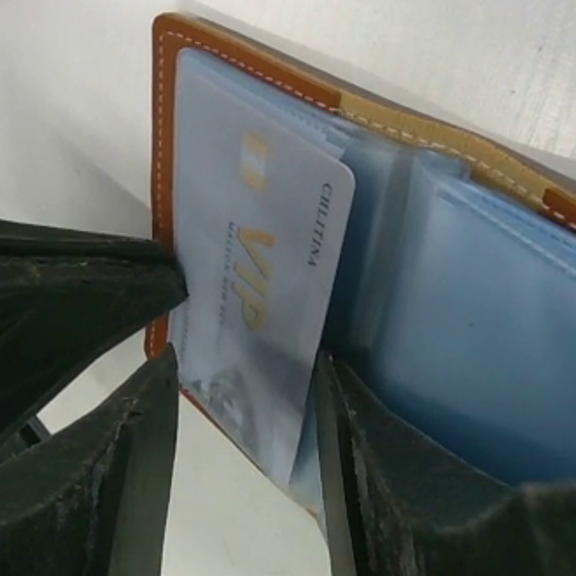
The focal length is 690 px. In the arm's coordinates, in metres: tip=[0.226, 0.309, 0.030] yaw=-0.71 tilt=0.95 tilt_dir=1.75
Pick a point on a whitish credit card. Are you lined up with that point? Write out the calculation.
Whitish credit card: pixel (263, 195)
Spot straight below the gripper: (271, 359)
Offset right in the picture ≈ 0.000 m
Offset up in the picture ≈ 0.037 m
Picture right, in the arm's axes = (cos(yaw), sin(yaw)) = (cos(-0.71), sin(-0.71)) = (0.758, -0.652)
Picture up, in the arm's axes = (-sin(yaw), cos(yaw)) = (0.652, 0.758)
Move = offset right * picture right + offset up * picture up = 0.000 * (0.758, -0.652) + 0.037 * (0.652, 0.758) = (0.024, 0.028) m
New position = tip + move = (0.226, 0.309) + (0.024, 0.028) = (0.250, 0.337) m
Distance to move = sqrt(0.024^2 + 0.028^2) = 0.037 m
Lined up (within 0.02 m)? 0.037 >= 0.02, so no
